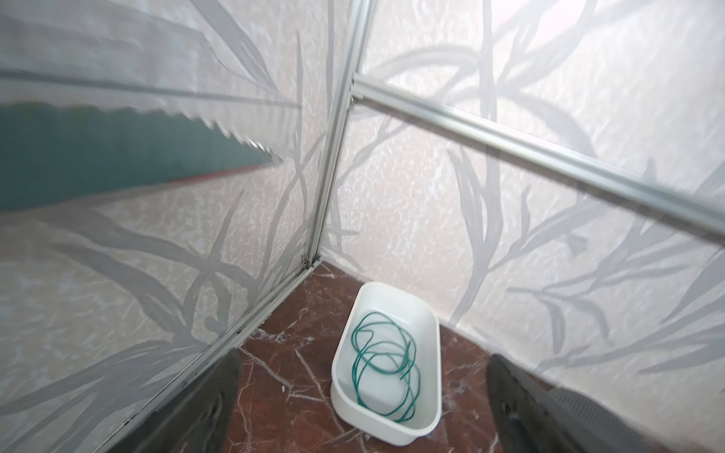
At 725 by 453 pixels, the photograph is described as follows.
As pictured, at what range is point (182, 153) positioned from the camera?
0.896 feet

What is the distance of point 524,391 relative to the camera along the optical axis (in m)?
0.073

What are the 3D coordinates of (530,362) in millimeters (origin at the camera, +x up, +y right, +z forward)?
(-294, 387, 582)

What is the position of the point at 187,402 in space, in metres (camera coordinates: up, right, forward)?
(-0.046, -0.048, 0.070)

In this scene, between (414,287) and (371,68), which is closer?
(371,68)

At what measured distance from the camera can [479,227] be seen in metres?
0.523

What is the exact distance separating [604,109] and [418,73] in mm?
295

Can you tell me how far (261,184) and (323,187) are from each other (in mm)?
189

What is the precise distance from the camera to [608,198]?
43.0 cm

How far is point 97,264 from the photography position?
241 mm

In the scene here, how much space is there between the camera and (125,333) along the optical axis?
11.62 inches

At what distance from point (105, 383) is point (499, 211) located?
636 millimetres

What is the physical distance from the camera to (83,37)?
17.2 centimetres

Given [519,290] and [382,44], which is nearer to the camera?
[382,44]

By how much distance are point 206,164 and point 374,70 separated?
1.142 feet

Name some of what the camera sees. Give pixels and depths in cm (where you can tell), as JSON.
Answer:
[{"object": "white tub", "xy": [392, 431], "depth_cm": 32.9}, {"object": "thin dark green cable", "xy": [382, 368]}]

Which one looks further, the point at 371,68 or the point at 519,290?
the point at 519,290

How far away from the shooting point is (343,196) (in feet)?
2.000
